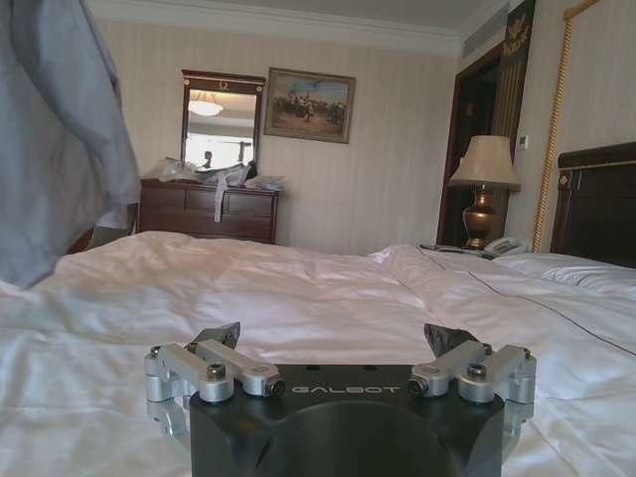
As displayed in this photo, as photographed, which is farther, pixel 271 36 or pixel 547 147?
pixel 271 36

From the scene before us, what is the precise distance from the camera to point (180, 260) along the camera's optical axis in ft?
4.161

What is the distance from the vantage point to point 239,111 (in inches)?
142.40

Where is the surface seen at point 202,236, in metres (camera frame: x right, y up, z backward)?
(-0.938, 0.045, -3.283)

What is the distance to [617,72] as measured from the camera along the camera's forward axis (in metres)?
1.800

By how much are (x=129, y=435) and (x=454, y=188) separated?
12.182 ft

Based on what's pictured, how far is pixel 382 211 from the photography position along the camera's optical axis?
3.837 meters

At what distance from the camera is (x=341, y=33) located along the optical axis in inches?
142.72

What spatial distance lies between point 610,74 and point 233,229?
2646 mm

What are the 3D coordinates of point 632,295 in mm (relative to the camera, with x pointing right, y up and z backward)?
(961, -164, -1157)

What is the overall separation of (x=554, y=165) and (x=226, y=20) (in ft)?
9.945

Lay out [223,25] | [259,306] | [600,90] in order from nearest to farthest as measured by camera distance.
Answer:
[259,306]
[600,90]
[223,25]

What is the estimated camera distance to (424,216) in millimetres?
3860

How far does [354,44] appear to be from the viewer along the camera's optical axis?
3642 millimetres

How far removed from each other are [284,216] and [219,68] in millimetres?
1506

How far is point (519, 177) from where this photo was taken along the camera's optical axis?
2.521 metres

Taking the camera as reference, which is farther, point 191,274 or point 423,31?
point 423,31

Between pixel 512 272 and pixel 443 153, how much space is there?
2.854m

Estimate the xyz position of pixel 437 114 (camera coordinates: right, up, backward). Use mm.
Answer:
(1206, 1228, -3751)

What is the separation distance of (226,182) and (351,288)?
2431 mm

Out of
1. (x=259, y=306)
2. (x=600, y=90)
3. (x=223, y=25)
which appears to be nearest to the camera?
(x=259, y=306)

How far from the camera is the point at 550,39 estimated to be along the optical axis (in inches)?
90.98

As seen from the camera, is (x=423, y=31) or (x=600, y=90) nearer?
(x=600, y=90)
